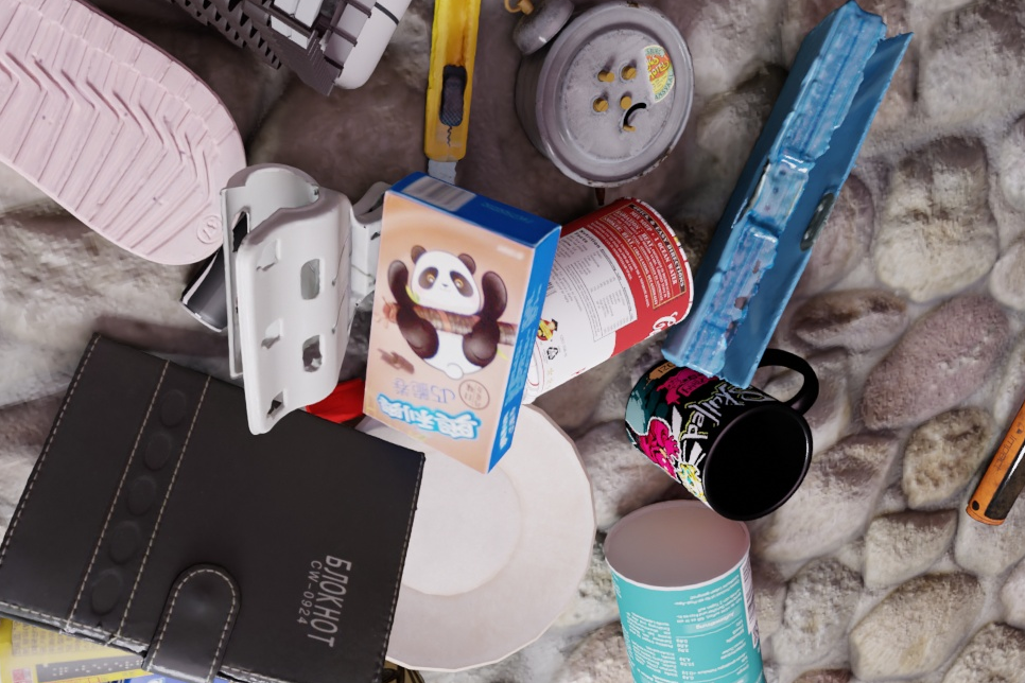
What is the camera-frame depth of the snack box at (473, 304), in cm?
53.1
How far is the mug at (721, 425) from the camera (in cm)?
65.9
